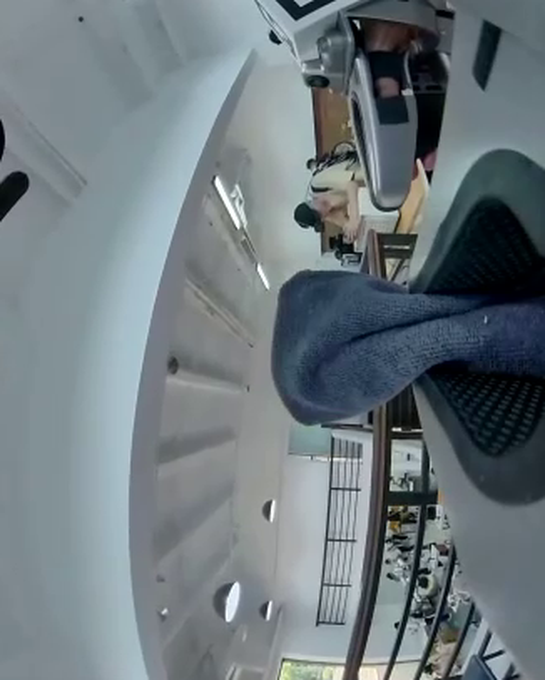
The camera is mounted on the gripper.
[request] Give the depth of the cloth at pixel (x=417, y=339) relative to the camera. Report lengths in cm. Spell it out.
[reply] Nine centimetres.
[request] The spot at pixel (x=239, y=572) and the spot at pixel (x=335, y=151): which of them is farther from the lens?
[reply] The spot at pixel (x=239, y=572).
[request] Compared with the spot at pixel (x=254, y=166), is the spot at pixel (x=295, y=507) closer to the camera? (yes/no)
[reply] No.
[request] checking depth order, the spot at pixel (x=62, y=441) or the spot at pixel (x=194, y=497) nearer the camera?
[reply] The spot at pixel (x=62, y=441).
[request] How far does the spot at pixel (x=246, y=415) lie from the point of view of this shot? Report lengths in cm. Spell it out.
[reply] Six hundred forty-one centimetres.
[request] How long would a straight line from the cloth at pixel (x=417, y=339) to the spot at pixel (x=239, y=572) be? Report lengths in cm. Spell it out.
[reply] Seven hundred sixty-four centimetres.
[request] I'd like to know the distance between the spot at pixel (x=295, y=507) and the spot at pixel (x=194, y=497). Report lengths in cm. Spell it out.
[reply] Two hundred sixty-seven centimetres.
